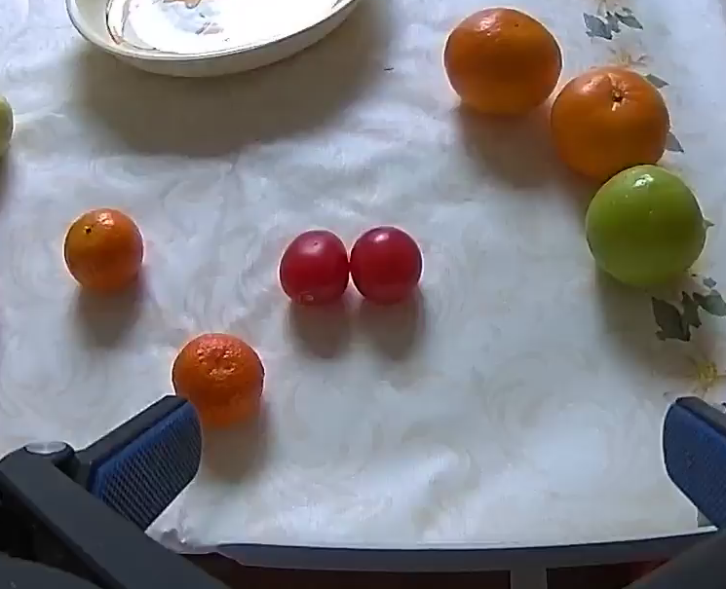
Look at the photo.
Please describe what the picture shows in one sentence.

The picture shows a gripper with blue-padded fingers above a table with a pale, floral-patterned covering, on which orange, red and green round fruits are placed near a white dish.

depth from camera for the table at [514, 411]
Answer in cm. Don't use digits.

twenty-eight centimetres

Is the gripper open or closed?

The gripper is open.

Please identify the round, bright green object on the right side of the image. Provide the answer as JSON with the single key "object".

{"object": "green apple"}

